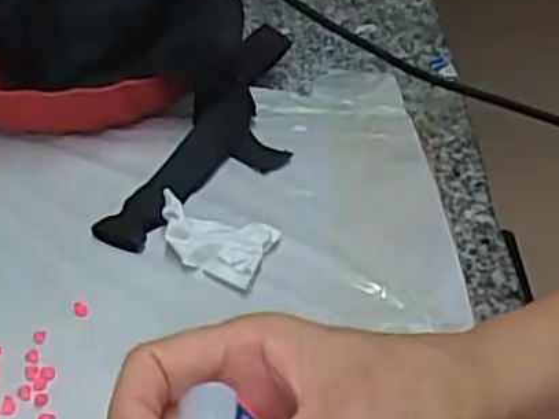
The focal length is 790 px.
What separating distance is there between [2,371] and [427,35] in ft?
1.565

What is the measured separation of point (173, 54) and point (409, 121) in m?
0.172

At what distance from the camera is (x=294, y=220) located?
1.533 feet

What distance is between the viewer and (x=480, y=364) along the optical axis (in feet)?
0.913

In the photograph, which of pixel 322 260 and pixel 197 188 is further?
pixel 197 188

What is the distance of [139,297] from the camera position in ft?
1.336

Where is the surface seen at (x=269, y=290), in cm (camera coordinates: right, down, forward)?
(-0.5, 4.2, 41.3)

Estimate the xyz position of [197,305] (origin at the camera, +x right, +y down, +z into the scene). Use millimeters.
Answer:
(-43, 49, 407)

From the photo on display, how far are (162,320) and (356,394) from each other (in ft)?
0.549

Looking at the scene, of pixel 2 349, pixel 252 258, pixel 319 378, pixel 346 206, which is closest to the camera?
pixel 319 378

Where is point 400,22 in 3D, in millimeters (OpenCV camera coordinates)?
(108, -169, 724)

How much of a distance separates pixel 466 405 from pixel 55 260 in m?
0.250

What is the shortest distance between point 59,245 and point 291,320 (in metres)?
0.210

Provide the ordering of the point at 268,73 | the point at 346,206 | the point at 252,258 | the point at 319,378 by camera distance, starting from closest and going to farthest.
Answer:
the point at 319,378, the point at 252,258, the point at 346,206, the point at 268,73

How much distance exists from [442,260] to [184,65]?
226 millimetres

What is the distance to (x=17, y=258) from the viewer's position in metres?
0.433

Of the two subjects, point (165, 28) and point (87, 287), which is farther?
point (165, 28)

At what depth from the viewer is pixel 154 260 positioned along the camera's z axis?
1.427ft

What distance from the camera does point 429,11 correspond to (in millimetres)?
736

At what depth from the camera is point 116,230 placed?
0.441m

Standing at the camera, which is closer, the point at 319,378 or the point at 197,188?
the point at 319,378

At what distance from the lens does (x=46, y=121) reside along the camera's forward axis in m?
0.511

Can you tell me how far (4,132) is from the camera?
526 mm
